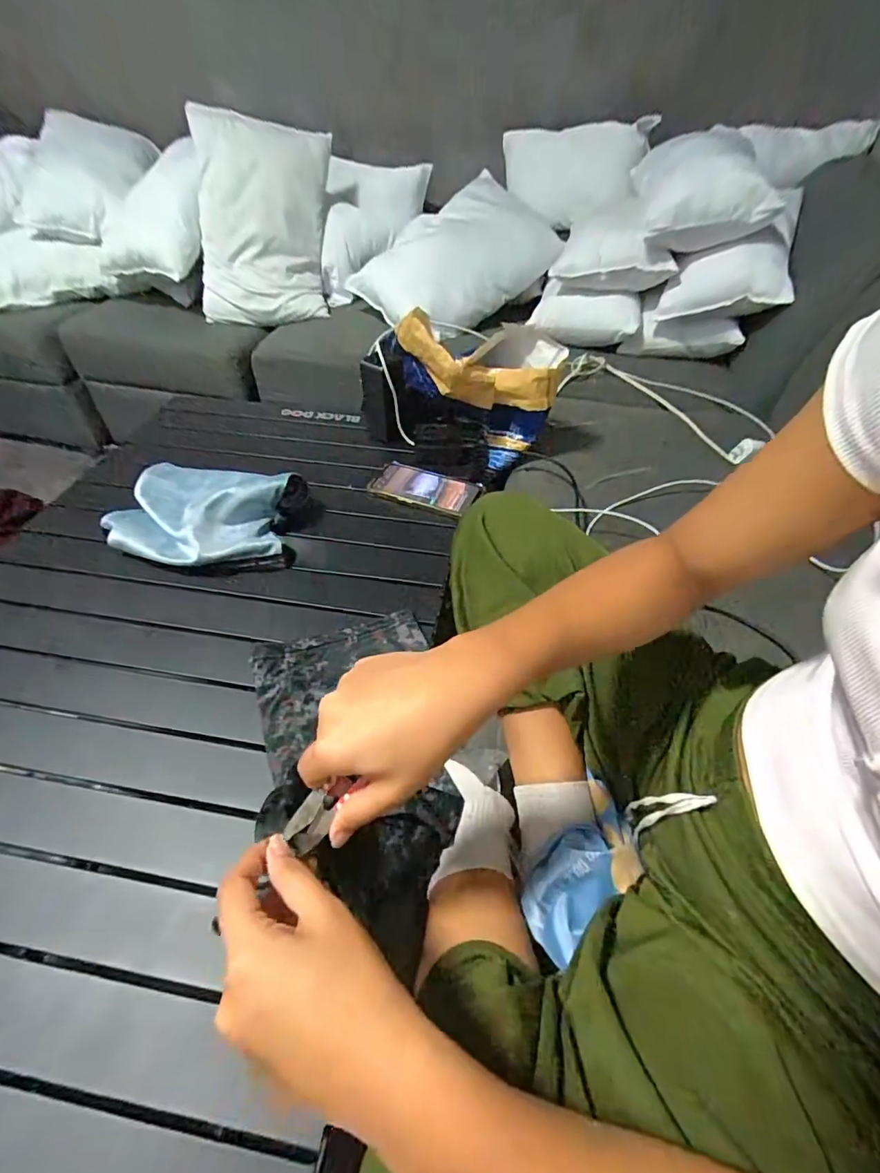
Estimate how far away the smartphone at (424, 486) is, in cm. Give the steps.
Edge pixels: (376, 477), (471, 503)
Real span across the view ≈ 15.1 cm
Span in the image = √((471 - 376)² + (503 - 477)²) = 98 px
Focal length ≈ 470 px
Depth = focal length · real span / span in the image = 470 · 15.1 / 98 = 72.4 cm
